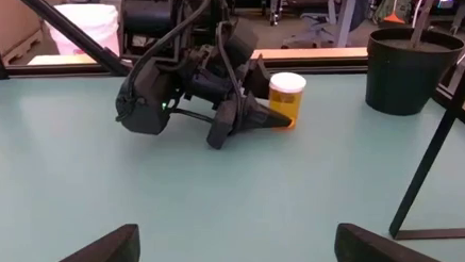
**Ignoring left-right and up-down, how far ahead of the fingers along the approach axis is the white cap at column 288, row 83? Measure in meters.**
Approx. 0.348 m

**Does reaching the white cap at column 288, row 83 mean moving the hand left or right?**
Right

